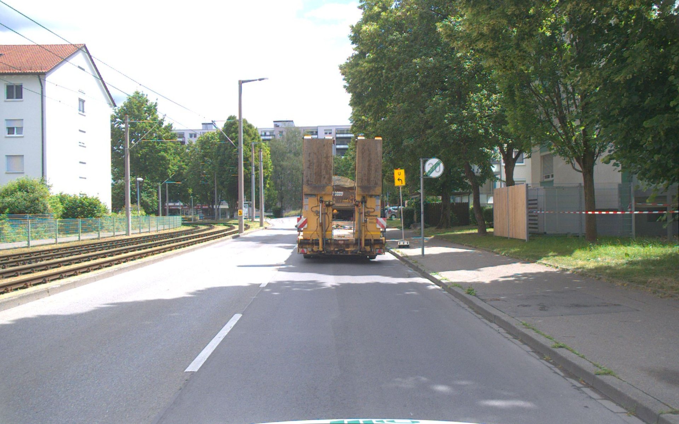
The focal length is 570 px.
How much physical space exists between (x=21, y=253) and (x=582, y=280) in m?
21.0

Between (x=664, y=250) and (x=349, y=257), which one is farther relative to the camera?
(x=349, y=257)

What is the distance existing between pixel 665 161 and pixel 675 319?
2460 millimetres

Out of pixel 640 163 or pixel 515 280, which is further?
pixel 515 280

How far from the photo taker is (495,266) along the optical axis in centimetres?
1409

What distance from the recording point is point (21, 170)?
45.3 metres

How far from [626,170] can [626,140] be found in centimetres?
89

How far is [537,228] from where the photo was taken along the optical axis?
2197 cm

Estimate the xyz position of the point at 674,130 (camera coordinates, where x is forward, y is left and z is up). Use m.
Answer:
(8.44, -4.87, 1.09)

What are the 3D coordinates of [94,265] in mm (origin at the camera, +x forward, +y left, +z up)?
(16096, 7066, -1535)

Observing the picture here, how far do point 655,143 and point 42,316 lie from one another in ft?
30.4

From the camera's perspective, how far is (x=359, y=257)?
18651 millimetres

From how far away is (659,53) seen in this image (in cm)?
861

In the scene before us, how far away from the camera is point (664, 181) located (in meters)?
10.2

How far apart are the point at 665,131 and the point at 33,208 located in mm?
32356

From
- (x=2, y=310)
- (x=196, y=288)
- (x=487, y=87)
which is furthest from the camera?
(x=487, y=87)

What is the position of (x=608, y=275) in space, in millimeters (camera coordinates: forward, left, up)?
(11161, -5139, -1243)

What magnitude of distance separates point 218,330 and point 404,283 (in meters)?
5.69

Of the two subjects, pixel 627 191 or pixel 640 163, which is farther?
pixel 627 191

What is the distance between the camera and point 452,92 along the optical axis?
82.7 ft

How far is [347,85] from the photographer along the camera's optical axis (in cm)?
3269

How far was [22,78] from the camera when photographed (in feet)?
147

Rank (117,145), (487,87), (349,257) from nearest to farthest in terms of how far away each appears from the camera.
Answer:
(349,257) < (487,87) < (117,145)
